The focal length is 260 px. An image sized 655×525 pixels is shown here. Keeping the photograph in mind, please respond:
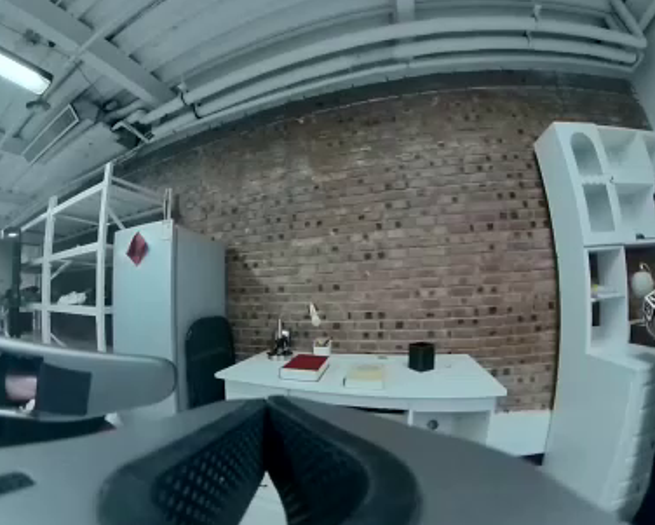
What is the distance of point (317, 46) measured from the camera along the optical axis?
1.314 m

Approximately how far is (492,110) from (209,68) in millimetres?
2065

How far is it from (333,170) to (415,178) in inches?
20.05

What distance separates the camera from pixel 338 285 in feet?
5.252

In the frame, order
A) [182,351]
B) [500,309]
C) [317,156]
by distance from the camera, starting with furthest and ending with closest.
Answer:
[317,156] → [500,309] → [182,351]

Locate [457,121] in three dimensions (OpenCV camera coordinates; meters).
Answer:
(0.855, -0.883, 1.556)

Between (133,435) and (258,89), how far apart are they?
1992 mm

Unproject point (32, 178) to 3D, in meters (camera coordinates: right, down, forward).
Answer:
(-3.707, -1.159, 1.990)

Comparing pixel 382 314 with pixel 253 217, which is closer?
pixel 382 314

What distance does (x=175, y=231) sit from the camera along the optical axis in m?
1.206

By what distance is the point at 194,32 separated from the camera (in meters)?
1.320

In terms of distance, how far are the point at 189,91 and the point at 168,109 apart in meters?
0.209

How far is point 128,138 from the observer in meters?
1.891

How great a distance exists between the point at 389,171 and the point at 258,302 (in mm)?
1178

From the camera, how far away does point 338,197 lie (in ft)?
5.437

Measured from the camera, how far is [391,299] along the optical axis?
1.535 metres

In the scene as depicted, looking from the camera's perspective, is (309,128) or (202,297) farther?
(309,128)

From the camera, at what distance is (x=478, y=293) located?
144.6 cm

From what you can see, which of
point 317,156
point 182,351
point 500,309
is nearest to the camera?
point 182,351

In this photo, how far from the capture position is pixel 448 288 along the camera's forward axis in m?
1.481

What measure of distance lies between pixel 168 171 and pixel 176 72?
85.9cm

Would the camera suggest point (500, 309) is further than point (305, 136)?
No

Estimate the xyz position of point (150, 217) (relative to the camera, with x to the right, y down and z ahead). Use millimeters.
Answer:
(-1470, -400, 1876)
